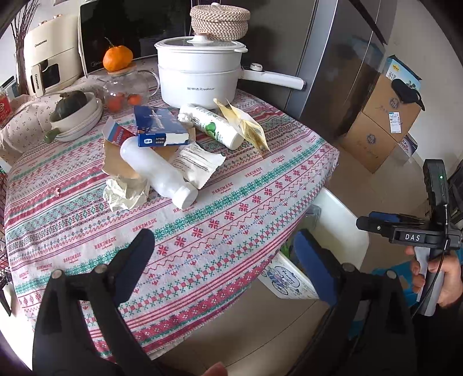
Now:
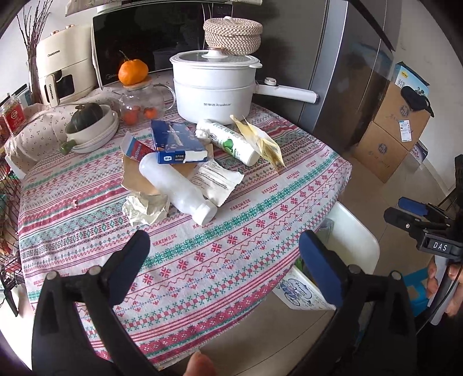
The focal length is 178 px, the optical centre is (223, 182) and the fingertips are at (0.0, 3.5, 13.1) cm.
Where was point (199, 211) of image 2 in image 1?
[179, 193]
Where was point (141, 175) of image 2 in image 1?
[122, 159]
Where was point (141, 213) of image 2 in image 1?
[121, 197]
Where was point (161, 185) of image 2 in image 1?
[141, 168]
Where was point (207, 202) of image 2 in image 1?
[187, 184]
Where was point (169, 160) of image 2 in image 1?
[149, 143]
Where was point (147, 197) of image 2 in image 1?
[126, 181]
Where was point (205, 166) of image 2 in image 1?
[186, 149]
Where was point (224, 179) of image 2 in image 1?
[205, 161]
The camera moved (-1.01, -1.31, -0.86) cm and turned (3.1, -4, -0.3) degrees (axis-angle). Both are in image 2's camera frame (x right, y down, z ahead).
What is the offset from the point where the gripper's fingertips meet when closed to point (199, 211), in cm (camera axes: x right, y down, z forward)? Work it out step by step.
In image 1: (179, 193)
Lens distortion: small
Without the rotation = (179, 193) rotated by (-3.1, 4, 0.3) degrees = (192, 202)
Disparity in y = 202 - 211 = -9 px, too small to triangulate
Depth: about 25.6 cm
Right of the camera: about -3.6 cm
Down from the camera: about 4.3 cm
Offset = (right, down, depth) - fingertips = (-3.6, 4.3, 25.6) - (0.0, 3.5, 13.1) = (-3.6, 0.8, 12.5) cm
Between the fingers? no
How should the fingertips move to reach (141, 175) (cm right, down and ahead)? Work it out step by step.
In image 1: (122, 159)
Lens distortion: too large to triangulate
Depth: about 31.8 cm
Right of the camera: about -15.9 cm
Down from the camera: about -1.3 cm
Offset = (right, down, depth) - fingertips = (-15.9, -1.3, 31.8) - (0.0, 3.5, 13.1) = (-15.9, -4.8, 18.7) cm
Between the fingers? no
